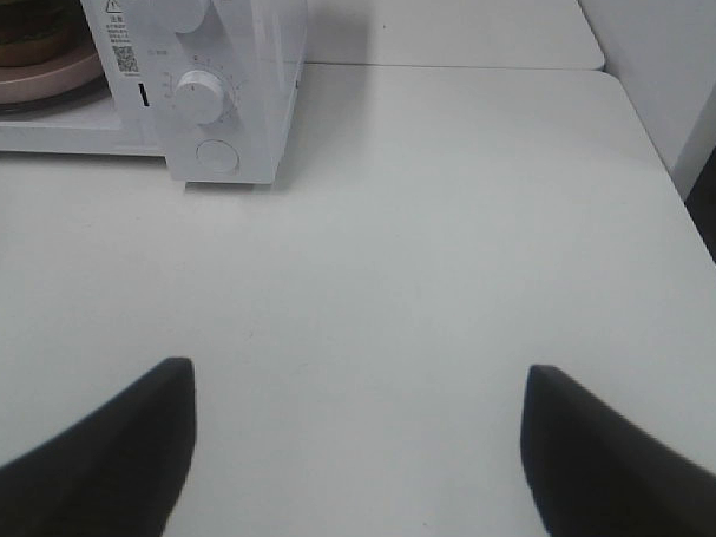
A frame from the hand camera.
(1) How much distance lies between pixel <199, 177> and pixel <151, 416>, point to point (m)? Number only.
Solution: 0.454
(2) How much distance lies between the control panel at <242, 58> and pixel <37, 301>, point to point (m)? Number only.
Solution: 0.238
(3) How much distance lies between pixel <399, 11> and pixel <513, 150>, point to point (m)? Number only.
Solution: 0.324
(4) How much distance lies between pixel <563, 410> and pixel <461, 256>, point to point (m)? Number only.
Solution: 0.384
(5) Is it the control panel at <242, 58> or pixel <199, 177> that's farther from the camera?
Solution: pixel <199, 177>
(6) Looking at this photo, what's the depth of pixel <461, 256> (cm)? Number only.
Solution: 48.6
